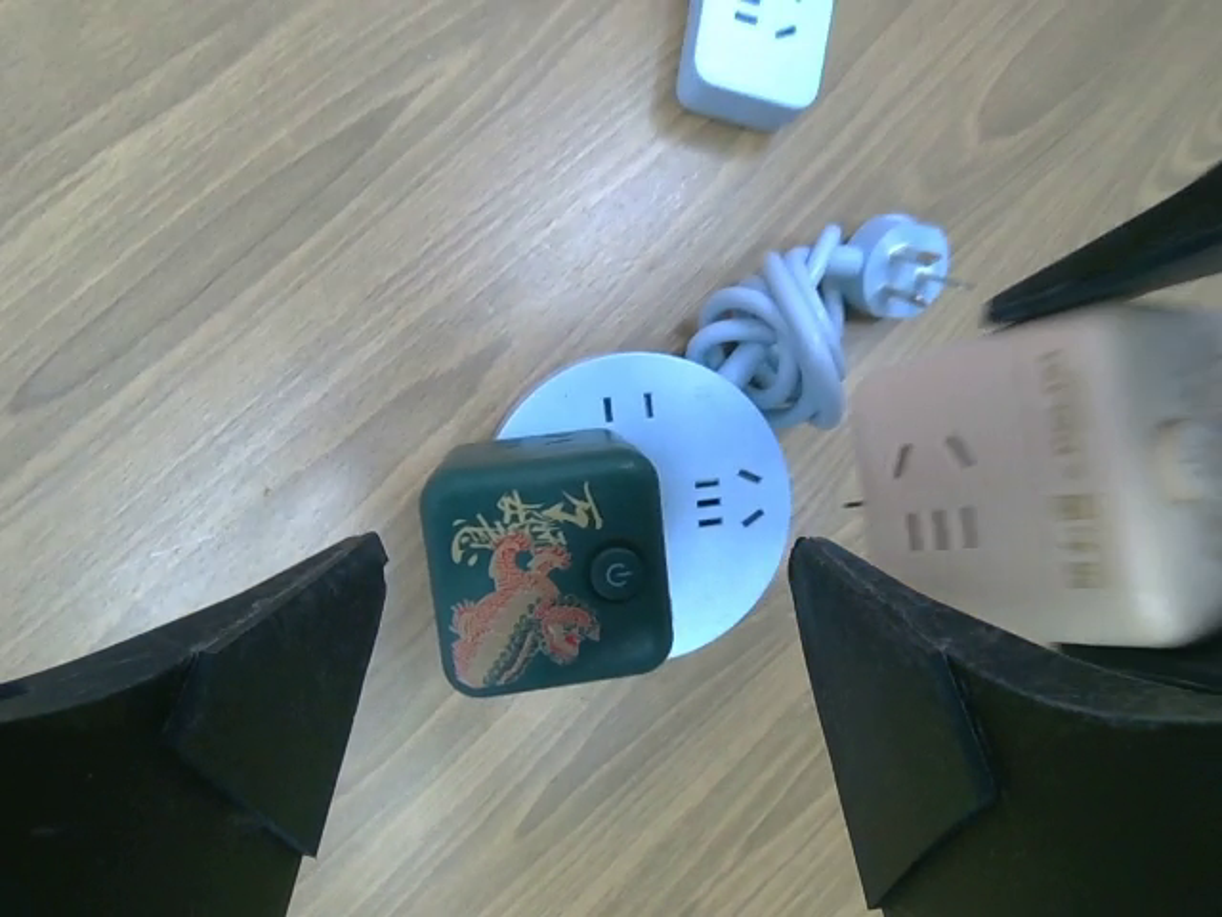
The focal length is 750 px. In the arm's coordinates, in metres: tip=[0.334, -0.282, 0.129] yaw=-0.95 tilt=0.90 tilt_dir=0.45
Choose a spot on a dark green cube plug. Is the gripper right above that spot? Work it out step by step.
Dark green cube plug: pixel (545, 545)
Going straight down, the gripper lands at: (570, 538)
Gap right in the image ≈ -0.006 m
Gap up in the image ≈ -0.001 m
Image right, in the arm's axes = (cos(yaw), sin(yaw)) = (cos(-0.95), sin(-0.95)) = (0.582, -0.813)
Image up, in the arm's axes = (-sin(yaw), cos(yaw)) = (0.813, 0.582)
Move = gap right × image right + gap up × image up = -0.006 × (0.582, -0.813) + (-0.001) × (0.813, 0.582) = (-0.004, 0.004) m
New position = tip + move = (0.334, -0.282) + (-0.004, 0.004) = (0.330, -0.278) m
Length of the move = √((-0.004)² + 0.004²) = 0.006 m
Lined up (within 0.02 m)? 0.006 < 0.02, so yes
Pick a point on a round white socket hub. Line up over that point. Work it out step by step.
Round white socket hub: pixel (711, 444)
Going straight down, the gripper lands at: (570, 538)
Gap right in the image ≈ 0.053 m
Gap up in the image ≈ 0.023 m
Image right, in the arm's axes = (cos(yaw), sin(yaw)) = (cos(-0.95), sin(-0.95)) = (0.582, -0.813)
Image up, in the arm's axes = (-sin(yaw), cos(yaw)) = (0.813, 0.582)
Move = gap right × image right + gap up × image up = 0.053 × (0.582, -0.813) + 0.023 × (0.813, 0.582) = (0.050, -0.030) m
New position = tip + move = (0.334, -0.282) + (0.050, -0.030) = (0.384, -0.312) m
Length of the move = √(0.050² + (-0.030)²) = 0.058 m
Lined up already (within 0.02 m)? 0.058 ≥ 0.02, so no
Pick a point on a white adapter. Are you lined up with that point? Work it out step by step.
White adapter: pixel (753, 52)
Going straight down, the gripper lands at: (570, 538)
Gap right in the image ≈ 0.069 m
Gap up in the image ≈ 0.150 m
Image right, in the arm's axes = (cos(yaw), sin(yaw)) = (cos(-0.95), sin(-0.95)) = (0.582, -0.813)
Image up, in the arm's axes = (-sin(yaw), cos(yaw)) = (0.813, 0.582)
Move = gap right × image right + gap up × image up = 0.069 × (0.582, -0.813) + 0.150 × (0.813, 0.582) = (0.162, 0.031) m
New position = tip + move = (0.334, -0.282) + (0.162, 0.031) = (0.496, -0.251) m
Length of the move = √(0.162² + 0.031²) = 0.165 m
Lined up (within 0.02 m)? 0.165 ≥ 0.02, so no
